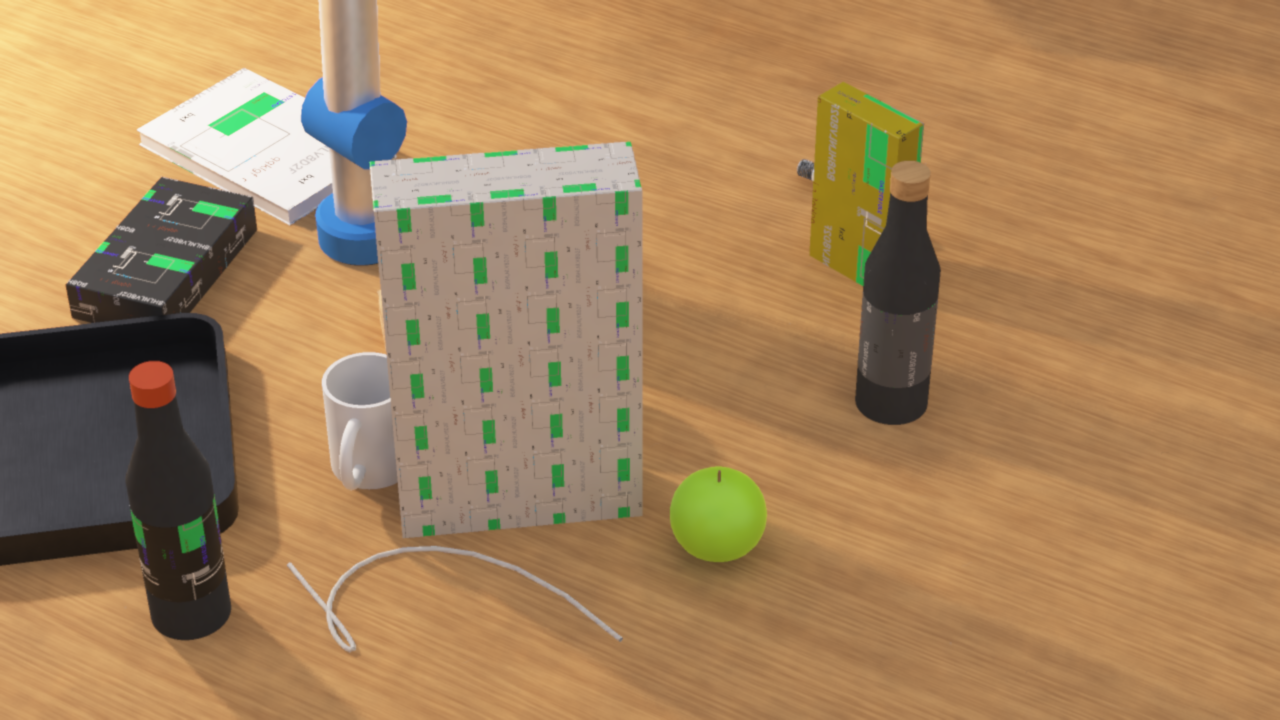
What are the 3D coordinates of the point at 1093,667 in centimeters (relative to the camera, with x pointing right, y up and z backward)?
(33.1, -22.5, -176.7)

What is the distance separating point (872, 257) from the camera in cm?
189.8

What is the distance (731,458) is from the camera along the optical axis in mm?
1943

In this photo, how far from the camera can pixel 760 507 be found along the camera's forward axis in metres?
1.82

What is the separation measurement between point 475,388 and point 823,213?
17.86 inches

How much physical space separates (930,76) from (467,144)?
0.46 meters

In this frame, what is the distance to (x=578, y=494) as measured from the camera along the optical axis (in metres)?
1.87

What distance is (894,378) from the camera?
194.2 cm

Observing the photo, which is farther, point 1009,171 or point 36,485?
point 1009,171

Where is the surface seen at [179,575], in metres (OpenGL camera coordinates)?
(-0.333, -0.156, -1.746)

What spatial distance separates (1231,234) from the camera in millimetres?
2174

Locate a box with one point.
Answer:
(513, 335)

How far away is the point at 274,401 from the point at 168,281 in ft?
0.51

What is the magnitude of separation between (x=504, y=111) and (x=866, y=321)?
549 mm

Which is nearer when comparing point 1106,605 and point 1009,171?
point 1106,605

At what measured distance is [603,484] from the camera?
1.86 metres

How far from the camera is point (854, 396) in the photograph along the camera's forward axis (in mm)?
2002

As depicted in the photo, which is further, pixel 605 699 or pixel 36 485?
pixel 36 485
